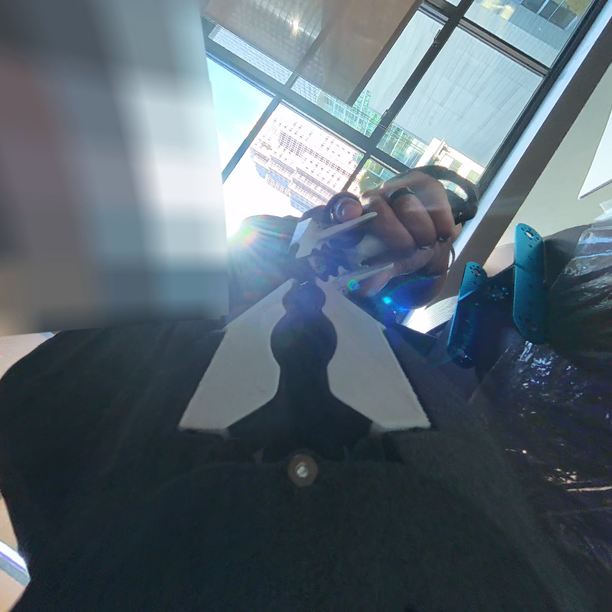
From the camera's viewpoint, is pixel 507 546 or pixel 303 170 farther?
pixel 303 170

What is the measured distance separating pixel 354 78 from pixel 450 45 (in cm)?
88.6

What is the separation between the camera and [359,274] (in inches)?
6.85

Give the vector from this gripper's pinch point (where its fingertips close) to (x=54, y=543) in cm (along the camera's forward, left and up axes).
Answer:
(4.5, 19.2, -19.7)

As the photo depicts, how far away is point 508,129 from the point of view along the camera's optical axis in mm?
1921

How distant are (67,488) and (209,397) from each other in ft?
0.86

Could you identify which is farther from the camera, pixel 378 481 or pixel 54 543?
pixel 54 543

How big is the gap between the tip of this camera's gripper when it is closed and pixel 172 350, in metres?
0.19

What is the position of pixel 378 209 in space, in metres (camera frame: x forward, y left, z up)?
(0.183, -0.052, 0.069)

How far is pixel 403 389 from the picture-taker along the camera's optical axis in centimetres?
7.2

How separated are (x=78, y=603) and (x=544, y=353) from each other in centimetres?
21.5

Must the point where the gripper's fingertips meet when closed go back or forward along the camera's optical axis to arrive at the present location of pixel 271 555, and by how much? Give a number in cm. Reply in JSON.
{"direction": "back", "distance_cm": 11.1}

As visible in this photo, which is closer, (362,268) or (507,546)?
(507,546)

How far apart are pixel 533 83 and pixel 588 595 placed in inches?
117.37

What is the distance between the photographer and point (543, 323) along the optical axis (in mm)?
165

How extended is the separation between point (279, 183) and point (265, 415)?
85.79 inches

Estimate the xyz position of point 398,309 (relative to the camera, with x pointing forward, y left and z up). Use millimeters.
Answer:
(257, -93, -4)

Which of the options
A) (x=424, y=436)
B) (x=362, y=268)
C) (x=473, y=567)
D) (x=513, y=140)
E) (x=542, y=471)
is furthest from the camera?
(x=513, y=140)

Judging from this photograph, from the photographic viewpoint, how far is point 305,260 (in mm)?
157

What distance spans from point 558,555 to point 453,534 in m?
0.11

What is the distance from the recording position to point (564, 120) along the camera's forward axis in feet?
5.17

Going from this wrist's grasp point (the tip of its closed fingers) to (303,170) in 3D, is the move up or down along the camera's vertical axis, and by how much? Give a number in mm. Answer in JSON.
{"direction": "up", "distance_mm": 1020}

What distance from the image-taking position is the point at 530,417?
0.14 m

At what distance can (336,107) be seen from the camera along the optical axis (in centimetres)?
192.1

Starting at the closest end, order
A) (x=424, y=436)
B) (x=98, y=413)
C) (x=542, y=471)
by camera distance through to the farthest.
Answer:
(x=424, y=436), (x=542, y=471), (x=98, y=413)

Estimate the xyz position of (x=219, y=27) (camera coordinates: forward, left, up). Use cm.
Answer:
(196.0, 66.1, 212.3)

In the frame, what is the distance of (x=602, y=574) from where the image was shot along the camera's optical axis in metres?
0.09
